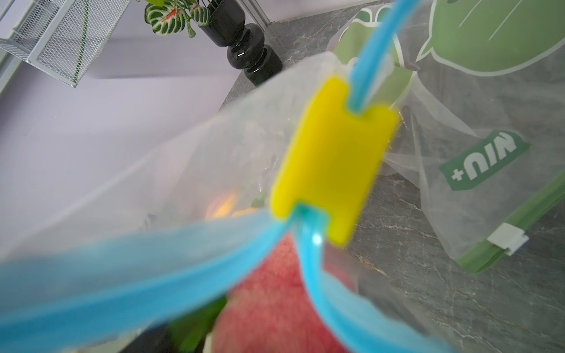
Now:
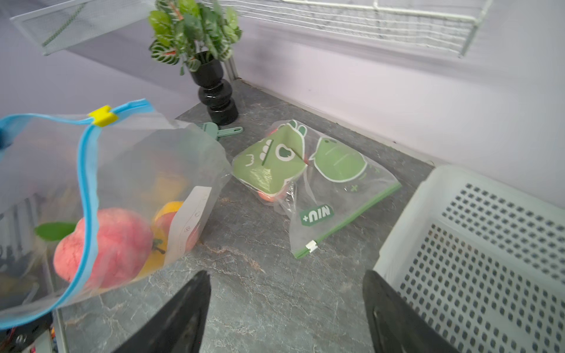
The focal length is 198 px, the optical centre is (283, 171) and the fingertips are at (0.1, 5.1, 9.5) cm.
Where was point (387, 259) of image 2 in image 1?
out of view
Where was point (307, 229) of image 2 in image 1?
[469, 197]
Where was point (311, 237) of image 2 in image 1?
[491, 215]
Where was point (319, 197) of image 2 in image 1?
[475, 121]
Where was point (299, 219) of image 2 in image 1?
[440, 180]
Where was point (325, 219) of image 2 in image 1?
[509, 161]
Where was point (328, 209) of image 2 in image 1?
[511, 138]
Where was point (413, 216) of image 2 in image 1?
out of view
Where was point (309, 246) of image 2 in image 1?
[503, 240]
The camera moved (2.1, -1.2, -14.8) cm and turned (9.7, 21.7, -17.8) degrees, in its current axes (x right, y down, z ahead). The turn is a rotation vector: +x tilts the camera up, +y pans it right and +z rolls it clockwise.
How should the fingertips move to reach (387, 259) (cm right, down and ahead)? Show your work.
Match in image 1: out of view, so can't triangulate
Depth by eye: about 25.7 cm
Right of the camera: about 13.5 cm
Down from the camera: about 10.7 cm
From the fingertips = (right, down, depth) - fingertips = (13.5, 10.7, 25.7) - (0.1, 5.1, 9.5) = (13.4, 5.6, 16.2) cm
Would closing now pinch that exact spot? no
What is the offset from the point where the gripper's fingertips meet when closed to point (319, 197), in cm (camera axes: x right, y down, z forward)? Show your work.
Match in image 1: (475, 121)
Lens distortion: small
Corrected for the turn = (475, 121) rotated by (-9.7, -21.7, 17.8) degrees = (365, 199)
Shift in x = 365 - 319 = 46 px
Pixels from centre = 365 - 283 = 82 px
Depth = (focal length * move right - pixels from centre * move ahead) / shift = (198 * 2.1 - 82 * (-14.8)) / 46 = (415.8 - (-1213.6)) / 46 = 1629.4 / 46 = 35.4 cm
Right of the camera: about 6.3 cm
Down from the camera: about 4.3 cm
From the fingertips = (right, down, depth) - fingertips = (6.3, 4.3, 35.4) - (0.1, 5.1, 9.5) = (6.2, -0.8, 25.9) cm
Would closing now pinch that exact spot? no
